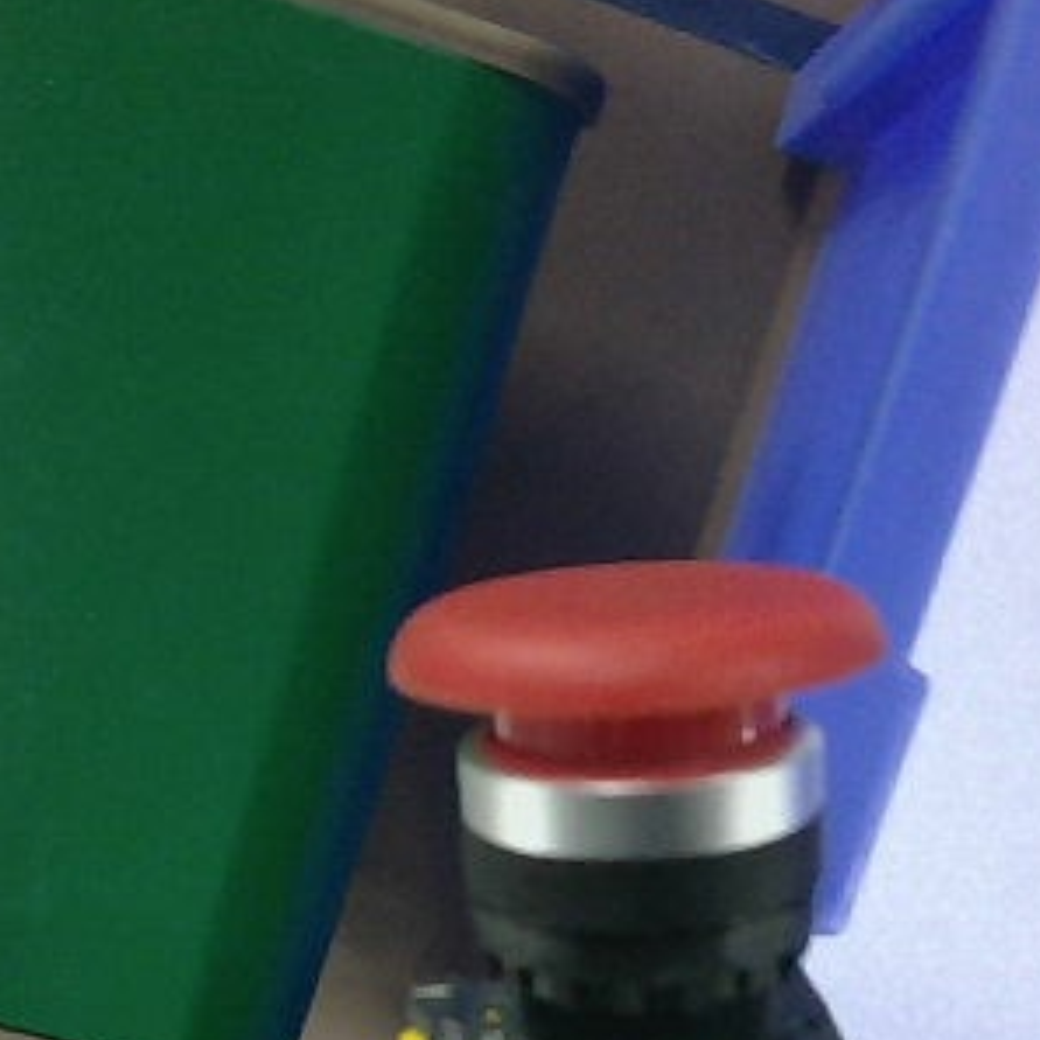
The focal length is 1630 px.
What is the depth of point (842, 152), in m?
0.275
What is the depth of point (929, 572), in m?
0.168
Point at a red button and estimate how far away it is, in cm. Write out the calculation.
Location: (635, 667)
Opposite edges: (390, 668), (856, 668)
Span in the image = 856 - 390 = 466 px
Physical span ≈ 3.7 cm
Distance = focal length · physical span / span in the image = 1630 · 3.7 / 466 = 12.9 cm
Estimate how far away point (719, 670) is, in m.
0.122
